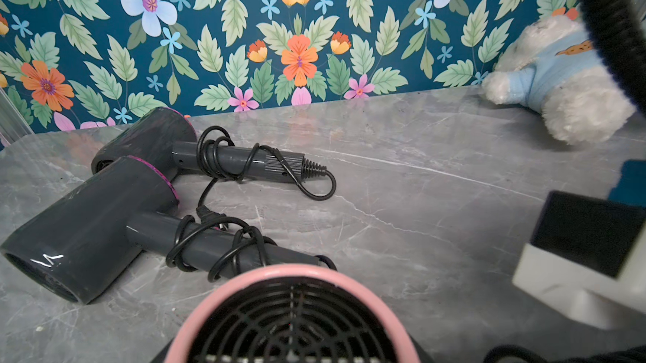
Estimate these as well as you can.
Input: Which side would I find the pink hair dryer near <342, 353> on relative to my fingers, left or right? Tell me briefly.
Output: Right, that's it.
Input: Could you estimate how far the pink hair dryer near <342, 353> is from the camera in centimeters? Answer in a sentence.
Output: I'd say 7.2 cm.
